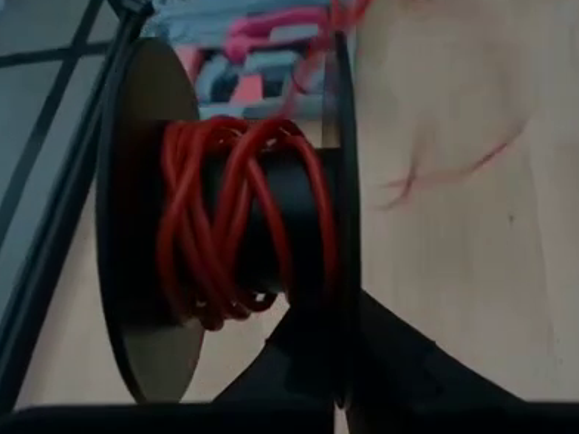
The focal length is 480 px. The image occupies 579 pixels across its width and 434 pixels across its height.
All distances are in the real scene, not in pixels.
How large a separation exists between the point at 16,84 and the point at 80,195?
1.808 m

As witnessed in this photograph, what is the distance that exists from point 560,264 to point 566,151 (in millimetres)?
83

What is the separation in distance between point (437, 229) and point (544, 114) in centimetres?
11.7

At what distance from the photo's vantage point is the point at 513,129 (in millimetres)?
334

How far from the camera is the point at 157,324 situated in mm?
104

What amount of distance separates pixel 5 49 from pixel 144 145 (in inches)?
92.84

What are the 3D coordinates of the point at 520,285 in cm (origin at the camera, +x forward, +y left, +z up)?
(28.2, -13.8, -4.1)

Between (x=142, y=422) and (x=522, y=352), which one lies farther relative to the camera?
(x=522, y=352)

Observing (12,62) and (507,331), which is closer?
(507,331)

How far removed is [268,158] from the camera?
0.103 m

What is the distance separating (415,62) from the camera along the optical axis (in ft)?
1.265

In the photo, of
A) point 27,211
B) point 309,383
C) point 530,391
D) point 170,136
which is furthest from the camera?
point 27,211

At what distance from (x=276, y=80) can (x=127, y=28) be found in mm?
185

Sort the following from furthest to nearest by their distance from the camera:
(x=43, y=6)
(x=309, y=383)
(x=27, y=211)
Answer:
(x=43, y=6)
(x=27, y=211)
(x=309, y=383)

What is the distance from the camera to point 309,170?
0.099 metres

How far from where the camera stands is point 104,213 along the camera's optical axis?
3.46 inches

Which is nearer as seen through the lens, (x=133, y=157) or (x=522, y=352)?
(x=133, y=157)

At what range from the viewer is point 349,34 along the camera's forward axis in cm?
39.7

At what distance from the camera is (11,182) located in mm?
1636

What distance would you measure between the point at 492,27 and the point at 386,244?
0.686 feet

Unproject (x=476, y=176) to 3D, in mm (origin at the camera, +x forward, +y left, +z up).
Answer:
(324, -127, 28)

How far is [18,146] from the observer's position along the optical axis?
1715mm

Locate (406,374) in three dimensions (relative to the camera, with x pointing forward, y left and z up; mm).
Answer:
(65, -16, -22)
